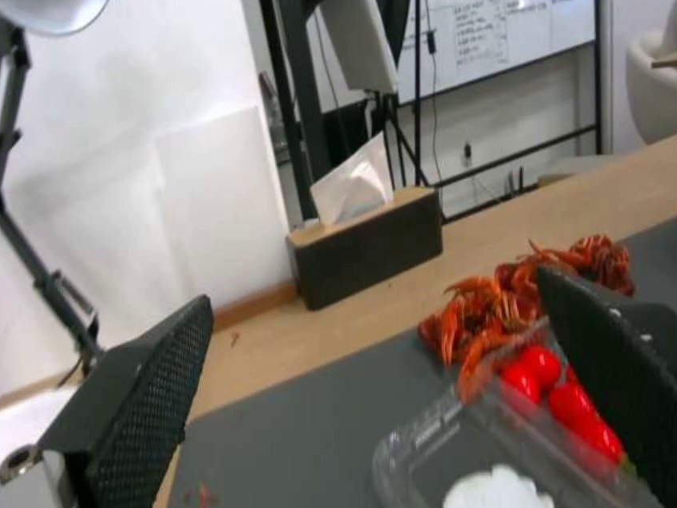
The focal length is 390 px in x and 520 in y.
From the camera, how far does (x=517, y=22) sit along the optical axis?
250.2 cm

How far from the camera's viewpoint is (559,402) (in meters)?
0.280

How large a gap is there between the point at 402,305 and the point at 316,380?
14.7 cm

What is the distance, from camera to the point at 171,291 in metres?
0.629

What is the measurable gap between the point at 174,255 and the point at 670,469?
0.631 m

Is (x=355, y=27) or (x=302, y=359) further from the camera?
(x=355, y=27)

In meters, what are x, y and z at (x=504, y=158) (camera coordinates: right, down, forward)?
(1.223, -0.528, 2.900)

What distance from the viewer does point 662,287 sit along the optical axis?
39.4 centimetres

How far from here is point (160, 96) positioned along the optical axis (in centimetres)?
57.1

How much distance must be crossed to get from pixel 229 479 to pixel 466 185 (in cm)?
278.7

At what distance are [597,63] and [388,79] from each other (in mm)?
2448

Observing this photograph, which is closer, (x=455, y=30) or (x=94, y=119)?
(x=94, y=119)

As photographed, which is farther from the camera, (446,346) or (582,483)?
(446,346)

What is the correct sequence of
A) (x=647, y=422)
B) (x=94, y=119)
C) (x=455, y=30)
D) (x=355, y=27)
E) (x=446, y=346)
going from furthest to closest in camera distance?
(x=455, y=30) → (x=355, y=27) → (x=94, y=119) → (x=446, y=346) → (x=647, y=422)

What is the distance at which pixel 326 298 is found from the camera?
564 millimetres

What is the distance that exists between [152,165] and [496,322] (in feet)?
1.652

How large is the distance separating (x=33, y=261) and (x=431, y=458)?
0.498 m

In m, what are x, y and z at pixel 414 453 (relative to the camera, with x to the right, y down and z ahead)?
(0.059, 0.117, 0.305)

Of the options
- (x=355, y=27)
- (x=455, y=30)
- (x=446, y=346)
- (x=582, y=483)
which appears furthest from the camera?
(x=455, y=30)

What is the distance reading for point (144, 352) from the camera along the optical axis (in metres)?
0.087

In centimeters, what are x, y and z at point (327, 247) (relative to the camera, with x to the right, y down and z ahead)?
(-1.6, -0.6, 54.9)

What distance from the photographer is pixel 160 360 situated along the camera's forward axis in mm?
87

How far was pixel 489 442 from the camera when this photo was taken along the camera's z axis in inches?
11.45
